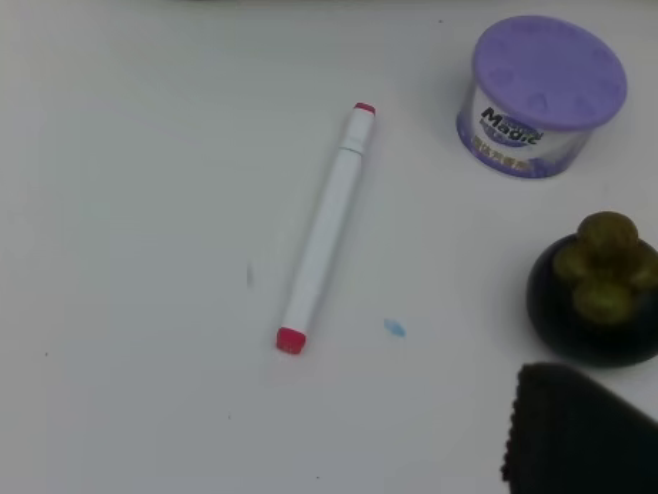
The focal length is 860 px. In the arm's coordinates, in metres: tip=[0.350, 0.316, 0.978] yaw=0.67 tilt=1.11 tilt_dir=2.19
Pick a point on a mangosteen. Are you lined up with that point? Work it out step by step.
Mangosteen: at (597, 287)
Spot straight below the gripper: below the picture
Error right in the picture ≈ 0.186 m
Error up in the picture ≈ 0.151 m
Picture right, in the arm's axes = (cos(yaw), sin(yaw)) = (cos(0.67), sin(0.67)) = (0.784, 0.621)
Picture up, in the arm's axes = (-sin(yaw), cos(yaw)) = (-0.621, 0.784)
Move = error right · picture right + error up · picture up = 0.186 · (0.784, 0.621) + 0.151 · (-0.621, 0.784) = (0.052, 0.234) m
Target = tip + move = (0.350, 0.316) + (0.052, 0.234) = (0.402, 0.550) m
Length of the move = √(0.052² + 0.234²) = 0.240 m
Lined up (within 0.02 m)? 0.240 ≥ 0.02, so no
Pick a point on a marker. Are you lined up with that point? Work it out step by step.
Marker: at (326, 230)
Spot straight below the gripper: below the picture
Error right in the picture ≈ 0.082 m
Error up in the picture ≈ 0.207 m
Picture right, in the arm's axes = (cos(yaw), sin(yaw)) = (cos(0.67), sin(0.67)) = (0.784, 0.621)
Picture up, in the arm's axes = (-sin(yaw), cos(yaw)) = (-0.621, 0.784)
Move = error right · picture right + error up · picture up = 0.082 · (0.784, 0.621) + 0.207 · (-0.621, 0.784) = (-0.064, 0.213) m
Target = tip + move = (0.350, 0.316) + (-0.064, 0.213) = (0.286, 0.529) m
Length of the move = √((-0.064)² + 0.213²) = 0.222 m
Lined up (within 0.02 m)? 0.222 ≥ 0.02, so no
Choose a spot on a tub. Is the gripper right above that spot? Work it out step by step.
Tub: at (543, 97)
Spot straight below the gripper: below the picture
Error right in the picture ≈ 0.188 m
Error up in the picture ≈ 0.261 m
Picture right, in the arm's axes = (cos(yaw), sin(yaw)) = (cos(0.67), sin(0.67)) = (0.784, 0.621)
Picture up, in the arm's axes = (-sin(yaw), cos(yaw)) = (-0.621, 0.784)
Move = error right · picture right + error up · picture up = 0.188 · (0.784, 0.621) + 0.261 · (-0.621, 0.784) = (-0.015, 0.321) m
Target = tip + move = (0.350, 0.316) + (-0.015, 0.321) = (0.335, 0.637) m
Length of the move = √((-0.015)² + 0.321²) = 0.321 m
Lined up (within 0.02 m)? 0.321 ≥ 0.02, so no
